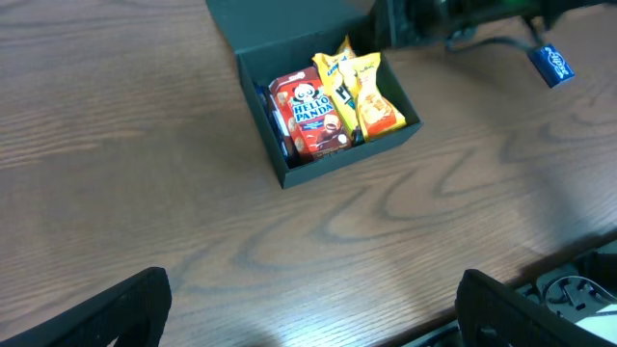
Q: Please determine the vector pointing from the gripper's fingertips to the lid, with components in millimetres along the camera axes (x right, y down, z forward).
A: (-76, -253, 358)
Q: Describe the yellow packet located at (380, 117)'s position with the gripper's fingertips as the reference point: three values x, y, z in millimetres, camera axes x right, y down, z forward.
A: (97, -112, 341)
